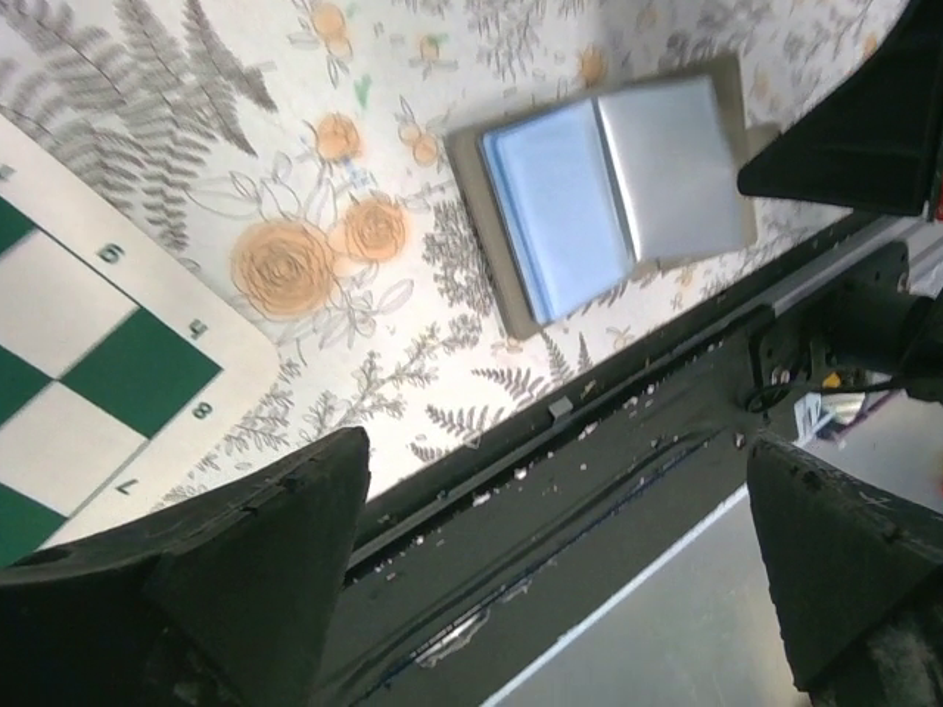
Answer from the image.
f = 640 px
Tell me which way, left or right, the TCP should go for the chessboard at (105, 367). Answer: Left.
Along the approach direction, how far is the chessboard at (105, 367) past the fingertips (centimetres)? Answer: Roughly 6.2 cm.
